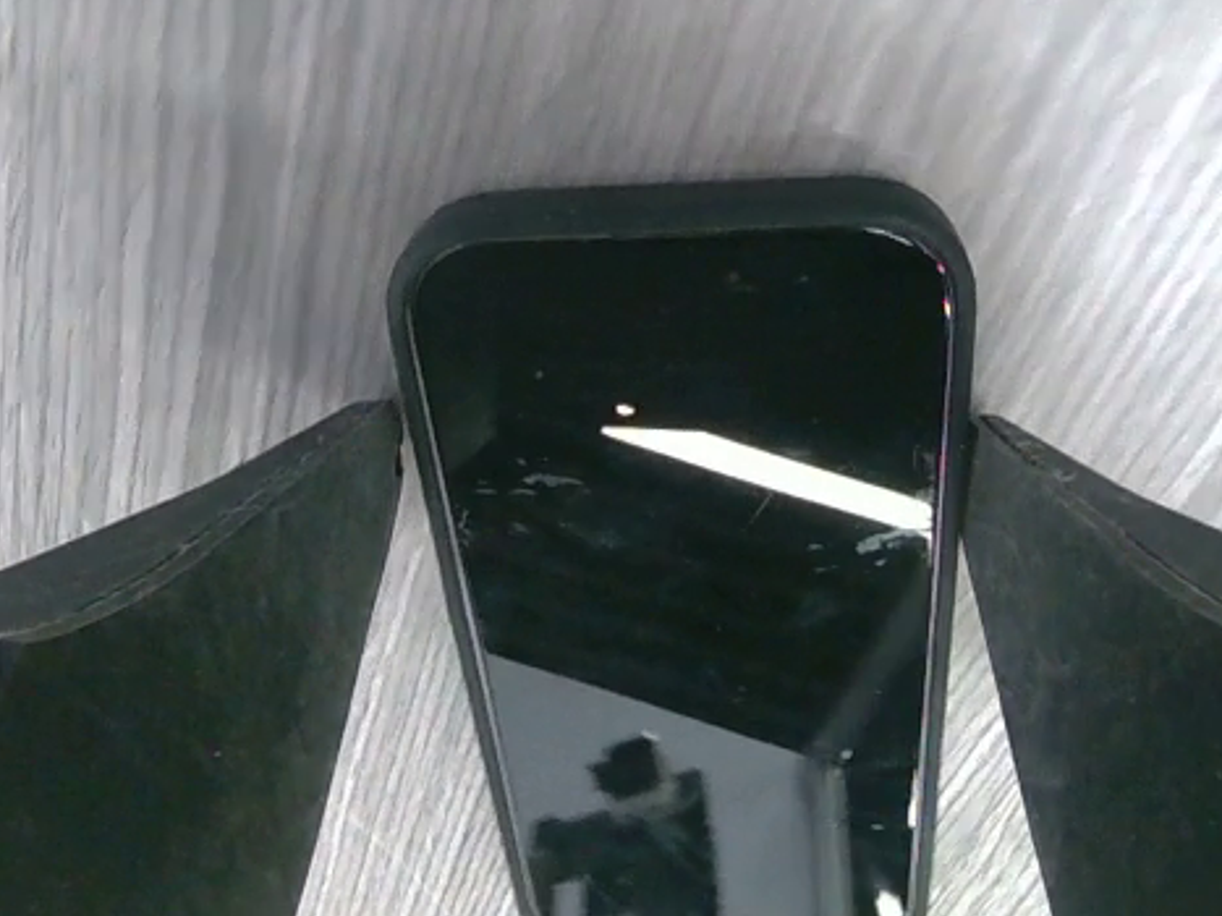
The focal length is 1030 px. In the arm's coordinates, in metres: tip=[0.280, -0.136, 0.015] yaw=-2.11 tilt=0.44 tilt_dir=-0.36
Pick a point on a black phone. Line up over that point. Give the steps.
Black phone: pixel (686, 584)
Where the gripper would land: (670, 442)
Gap right in the image ≈ 0.004 m
Gap up in the image ≈ -0.020 m
Image right, in the arm's axes = (cos(yaw), sin(yaw)) = (cos(-2.11), sin(-2.11)) = (-0.513, -0.858)
Image up, in the arm's axes = (-sin(yaw), cos(yaw)) = (0.858, -0.513)
Move = gap right * image right + gap up * image up = 0.004 * (-0.513, -0.858) + (-0.020) * (0.858, -0.513) = (-0.019, 0.007) m
New position = tip + move = (0.280, -0.136) + (-0.019, 0.007) = (0.261, -0.129) m
Length of the move = sqrt((-0.019)^2 + 0.007^2) = 0.02025 m
Lined up to begin with (within 0.02 m)? 0.02025 >= 0.02, so no
